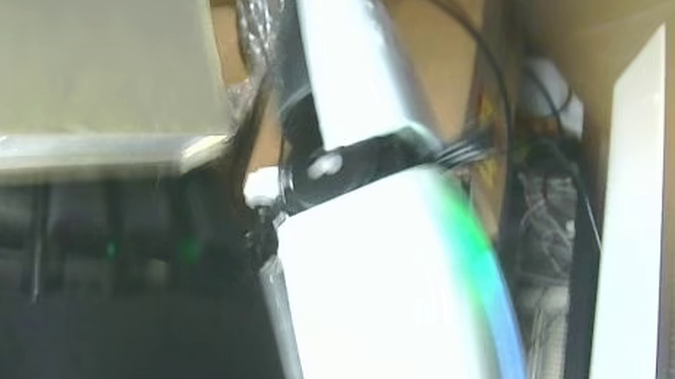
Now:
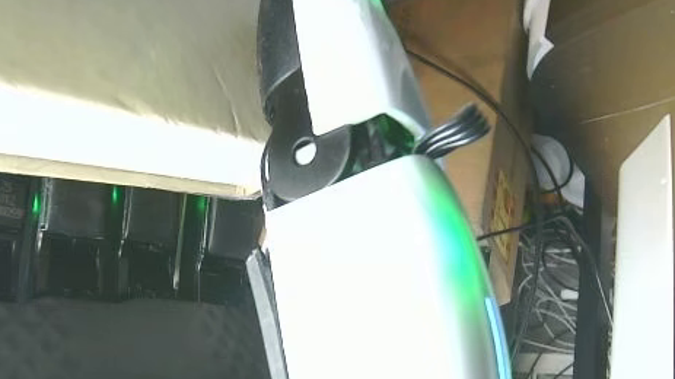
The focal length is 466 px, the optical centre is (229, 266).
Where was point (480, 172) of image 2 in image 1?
[460, 97]
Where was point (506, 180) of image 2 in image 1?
[492, 106]
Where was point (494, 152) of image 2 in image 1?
[476, 77]
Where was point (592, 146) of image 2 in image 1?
[584, 62]
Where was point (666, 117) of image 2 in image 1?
[662, 26]
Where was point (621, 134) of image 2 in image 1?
[614, 48]
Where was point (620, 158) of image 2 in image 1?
[613, 74]
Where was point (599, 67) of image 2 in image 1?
out of view
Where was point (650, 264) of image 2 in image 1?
[641, 185]
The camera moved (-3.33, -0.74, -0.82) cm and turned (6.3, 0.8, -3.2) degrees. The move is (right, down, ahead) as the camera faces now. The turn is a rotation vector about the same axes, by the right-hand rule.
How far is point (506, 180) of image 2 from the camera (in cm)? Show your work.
In image 1: (492, 106)
Lens distortion: too large to triangulate
Depth by eye ≈ 56.9 cm
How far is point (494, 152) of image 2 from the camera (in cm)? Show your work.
In image 1: (476, 77)
Lens distortion: too large to triangulate
Depth by eye ≈ 54.1 cm
